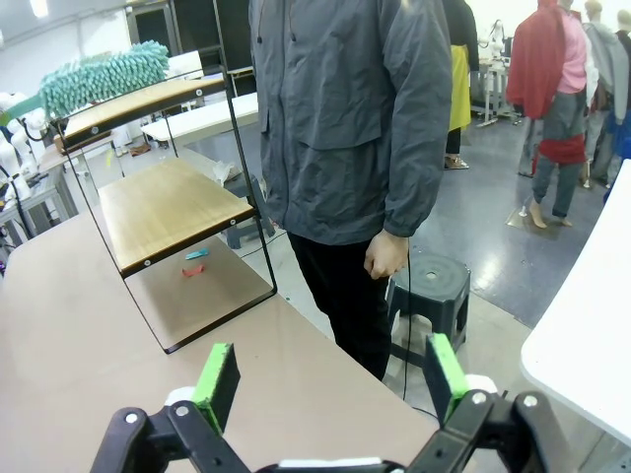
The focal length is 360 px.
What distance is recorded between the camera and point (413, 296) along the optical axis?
1229mm

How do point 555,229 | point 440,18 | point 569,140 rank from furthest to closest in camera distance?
point 555,229, point 569,140, point 440,18

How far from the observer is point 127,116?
0.34 m

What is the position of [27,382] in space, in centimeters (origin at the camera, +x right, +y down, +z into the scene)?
(-50.9, 23.9, 44.2)

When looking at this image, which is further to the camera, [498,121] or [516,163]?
[498,121]

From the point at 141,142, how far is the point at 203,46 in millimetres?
2217

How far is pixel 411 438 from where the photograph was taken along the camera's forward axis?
1.149 ft

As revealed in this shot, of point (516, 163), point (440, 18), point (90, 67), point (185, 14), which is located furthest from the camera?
point (185, 14)

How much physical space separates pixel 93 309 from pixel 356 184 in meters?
0.57

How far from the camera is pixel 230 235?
2350 millimetres

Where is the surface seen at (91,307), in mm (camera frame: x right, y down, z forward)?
(-444, 120, 599)

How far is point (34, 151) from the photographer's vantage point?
7.086 ft

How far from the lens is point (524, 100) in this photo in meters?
1.74

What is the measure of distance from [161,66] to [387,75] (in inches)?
18.04

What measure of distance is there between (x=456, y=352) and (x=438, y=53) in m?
1.26

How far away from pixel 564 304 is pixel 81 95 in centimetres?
94.6

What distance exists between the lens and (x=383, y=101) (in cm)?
59.2

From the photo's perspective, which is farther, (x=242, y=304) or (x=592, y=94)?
(x=592, y=94)

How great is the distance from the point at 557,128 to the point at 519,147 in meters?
1.83

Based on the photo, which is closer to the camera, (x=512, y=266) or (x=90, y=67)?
(x=90, y=67)

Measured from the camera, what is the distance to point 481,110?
177.43 inches

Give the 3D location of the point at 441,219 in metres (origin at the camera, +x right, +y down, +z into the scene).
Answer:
(0.850, -0.191, 2.297)

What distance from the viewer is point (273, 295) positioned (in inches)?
23.01
